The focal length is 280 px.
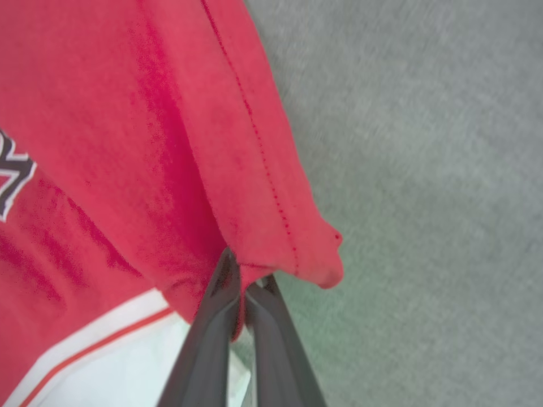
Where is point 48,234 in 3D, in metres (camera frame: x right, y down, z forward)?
(-0.106, 0.015, 0.121)

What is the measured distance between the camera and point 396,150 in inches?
4.93

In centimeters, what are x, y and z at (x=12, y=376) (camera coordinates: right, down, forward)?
(-13.7, 9.3, 12.8)

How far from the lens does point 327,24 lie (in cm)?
12.0

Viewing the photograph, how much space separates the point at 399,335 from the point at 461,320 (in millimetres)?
29

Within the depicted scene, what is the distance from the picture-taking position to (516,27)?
5.06 inches

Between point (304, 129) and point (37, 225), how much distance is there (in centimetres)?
13.2

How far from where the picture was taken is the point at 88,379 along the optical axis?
0.128 meters

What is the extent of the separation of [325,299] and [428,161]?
0.243 ft

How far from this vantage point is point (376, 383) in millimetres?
137

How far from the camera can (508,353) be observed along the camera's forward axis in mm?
139

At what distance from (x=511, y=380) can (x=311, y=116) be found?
15.5cm

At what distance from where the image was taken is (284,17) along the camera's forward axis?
11.8 centimetres

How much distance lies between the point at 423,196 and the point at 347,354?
0.259 ft

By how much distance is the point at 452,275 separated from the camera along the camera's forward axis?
5.20 inches

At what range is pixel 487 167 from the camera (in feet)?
0.425

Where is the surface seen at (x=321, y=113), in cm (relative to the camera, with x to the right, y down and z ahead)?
(2.1, -3.8, 12.2)

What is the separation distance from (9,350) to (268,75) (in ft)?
0.611
